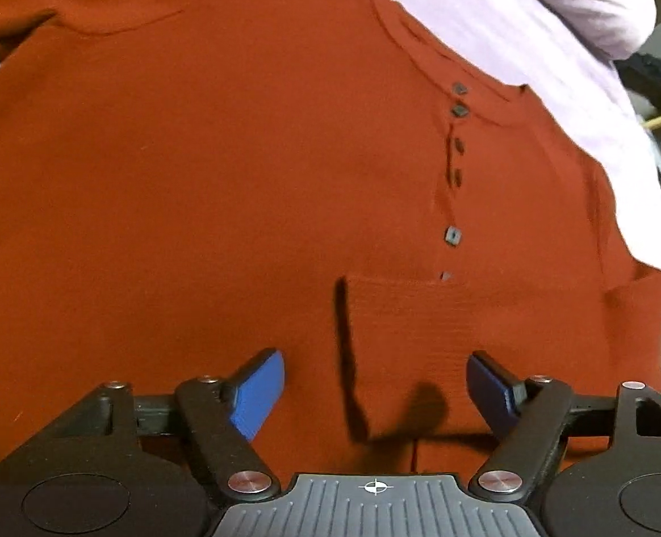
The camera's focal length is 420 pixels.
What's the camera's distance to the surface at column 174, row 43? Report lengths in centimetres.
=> 17.6 cm
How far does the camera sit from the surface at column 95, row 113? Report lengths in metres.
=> 0.144 m
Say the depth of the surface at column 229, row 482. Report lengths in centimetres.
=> 6.3 cm
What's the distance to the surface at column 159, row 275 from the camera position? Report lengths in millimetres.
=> 136 mm
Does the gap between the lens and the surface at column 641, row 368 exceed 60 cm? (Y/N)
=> N
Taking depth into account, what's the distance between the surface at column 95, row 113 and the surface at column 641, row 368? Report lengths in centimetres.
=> 40.0 cm
